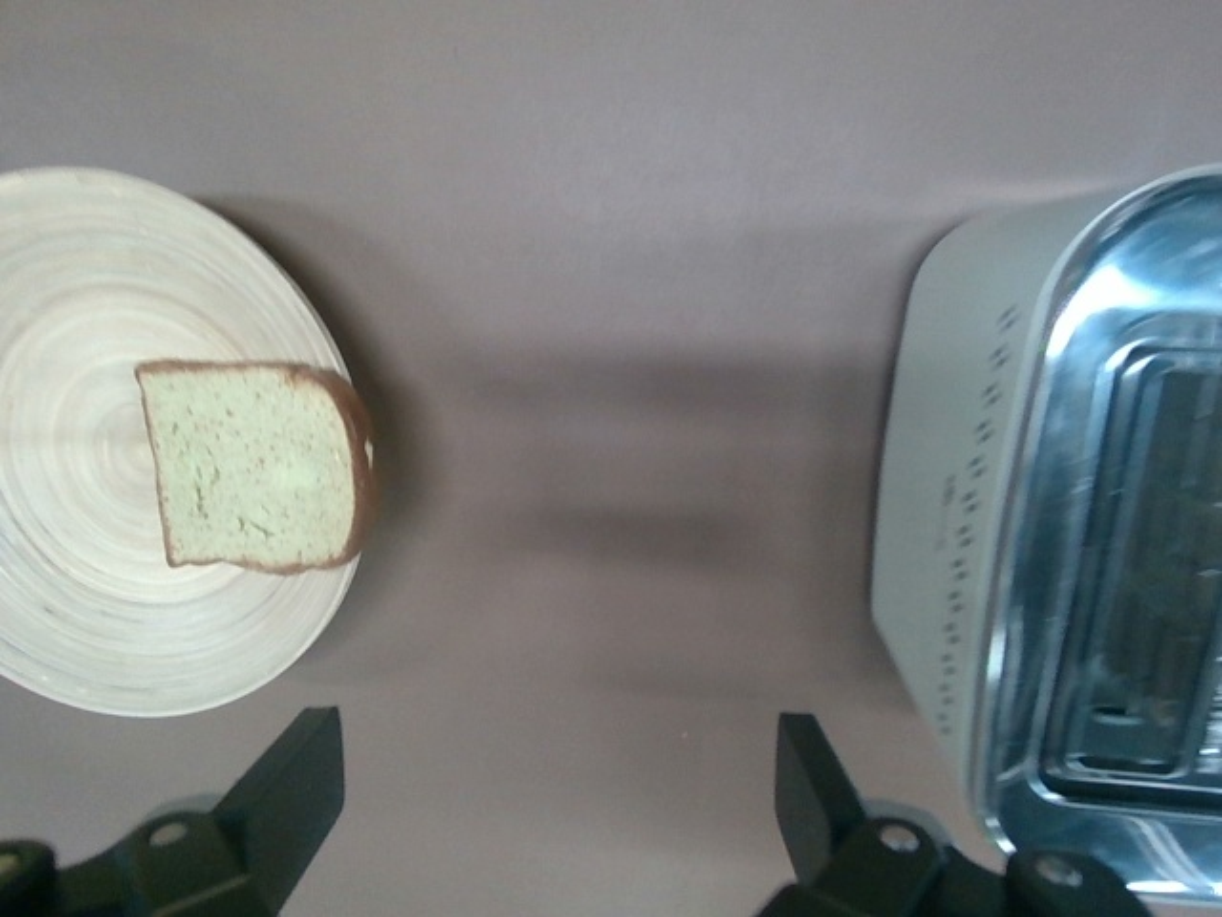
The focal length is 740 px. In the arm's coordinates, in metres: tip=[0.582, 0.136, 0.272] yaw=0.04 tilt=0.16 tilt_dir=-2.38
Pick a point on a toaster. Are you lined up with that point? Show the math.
Toaster: at (1045, 577)
Where the gripper would land: (648, 461)
Error right in the picture ≈ 0.140 m
Error up in the picture ≈ 0.004 m
Picture right, in the arm's axes = (cos(yaw), sin(yaw)) = (cos(0.04), sin(0.04)) = (0.999, 0.040)
Picture up, in the arm's axes = (-sin(yaw), cos(yaw)) = (-0.040, 0.999)
Move = error right * picture right + error up * picture up = 0.140 * (0.999, 0.040) + 0.004 * (-0.040, 0.999) = (0.140, 0.010) m
New position = tip + move = (0.582, 0.136) + (0.140, 0.010) = (0.722, 0.146) m
Length of the move = sqrt(0.140^2 + 0.010^2) = 0.140 m
Lined up (within 0.02 m)? 0.140 >= 0.02, so no
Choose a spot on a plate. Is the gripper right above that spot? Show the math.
Plate: at (121, 272)
Where the gripper would land: (648, 461)
Error right in the picture ≈ -0.299 m
Error up in the picture ≈ 0.111 m
Picture right, in the arm's axes = (cos(yaw), sin(yaw)) = (cos(0.04), sin(0.04)) = (0.999, 0.040)
Picture up, in the arm's axes = (-sin(yaw), cos(yaw)) = (-0.040, 0.999)
Move = error right * picture right + error up * picture up = -0.299 * (0.999, 0.040) + 0.111 * (-0.040, 0.999) = (-0.303, 0.099) m
New position = tip + move = (0.582, 0.136) + (-0.303, 0.099) = (0.279, 0.235) m
Length of the move = sqrt((-0.303)^2 + 0.099^2) = 0.319 m
Lined up (within 0.02 m)? 0.319 >= 0.02, so no
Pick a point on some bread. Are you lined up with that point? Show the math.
Bread: at (260, 444)
Where the gripper would land: (648, 461)
Error right in the picture ≈ -0.217 m
Error up in the picture ≈ 0.016 m
Picture right, in the arm's axes = (cos(yaw), sin(yaw)) = (cos(0.04), sin(0.04)) = (0.999, 0.040)
Picture up, in the arm's axes = (-sin(yaw), cos(yaw)) = (-0.040, 0.999)
Move = error right * picture right + error up * picture up = -0.217 * (0.999, 0.040) + 0.016 * (-0.040, 0.999) = (-0.217, 0.007) m
New position = tip + move = (0.582, 0.136) + (-0.217, 0.007) = (0.365, 0.143) m
Length of the move = sqrt((-0.217)^2 + 0.007^2) = 0.217 m
Lined up (within 0.02 m)? 0.217 >= 0.02, so no
